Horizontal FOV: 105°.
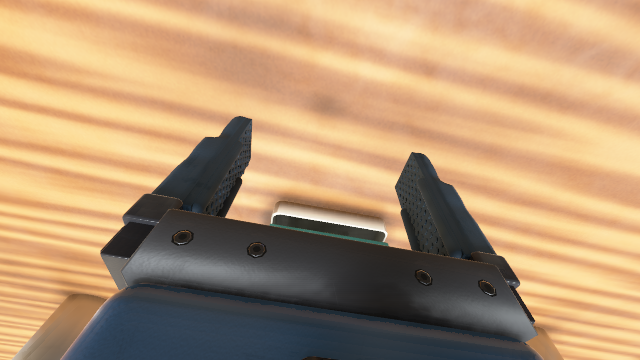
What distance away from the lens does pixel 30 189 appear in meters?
0.352

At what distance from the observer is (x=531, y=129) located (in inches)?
10.65

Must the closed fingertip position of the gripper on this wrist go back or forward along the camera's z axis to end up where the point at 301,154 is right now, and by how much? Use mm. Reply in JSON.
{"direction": "forward", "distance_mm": 148}

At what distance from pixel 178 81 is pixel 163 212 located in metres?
0.234

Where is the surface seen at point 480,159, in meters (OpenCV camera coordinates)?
(0.192, -0.025, 0.295)

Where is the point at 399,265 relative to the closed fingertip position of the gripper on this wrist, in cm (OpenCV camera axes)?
(1.6, 3.8, -8.7)

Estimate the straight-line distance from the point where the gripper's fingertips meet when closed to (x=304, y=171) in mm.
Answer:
165

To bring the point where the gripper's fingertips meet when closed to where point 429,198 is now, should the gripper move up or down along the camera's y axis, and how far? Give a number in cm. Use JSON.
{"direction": "down", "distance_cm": 2.4}

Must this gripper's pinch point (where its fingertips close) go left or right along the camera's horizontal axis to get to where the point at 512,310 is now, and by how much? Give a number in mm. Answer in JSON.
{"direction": "right", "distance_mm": 42}

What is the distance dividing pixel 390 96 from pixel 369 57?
0.147 feet

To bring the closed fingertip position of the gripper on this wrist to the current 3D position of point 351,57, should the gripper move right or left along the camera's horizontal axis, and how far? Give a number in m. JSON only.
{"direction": "right", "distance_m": 0.025}

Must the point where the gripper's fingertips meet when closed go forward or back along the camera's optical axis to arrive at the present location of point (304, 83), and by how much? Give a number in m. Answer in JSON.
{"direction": "forward", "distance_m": 0.098}

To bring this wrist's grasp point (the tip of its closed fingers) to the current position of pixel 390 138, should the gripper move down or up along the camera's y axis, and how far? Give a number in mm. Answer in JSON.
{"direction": "up", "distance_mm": 32}

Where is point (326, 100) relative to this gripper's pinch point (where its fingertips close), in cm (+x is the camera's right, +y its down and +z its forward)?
(0.1, -6.9, 10.8)

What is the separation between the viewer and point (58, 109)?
27.8 centimetres

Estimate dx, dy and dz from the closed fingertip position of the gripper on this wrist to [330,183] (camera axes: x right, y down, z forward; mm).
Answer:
(8, 20, 172)

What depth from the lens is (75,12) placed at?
0.222 metres

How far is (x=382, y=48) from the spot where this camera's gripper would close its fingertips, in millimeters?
142

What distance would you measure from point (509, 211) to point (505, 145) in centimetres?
11.3

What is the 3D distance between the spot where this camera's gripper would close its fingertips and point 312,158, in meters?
0.152
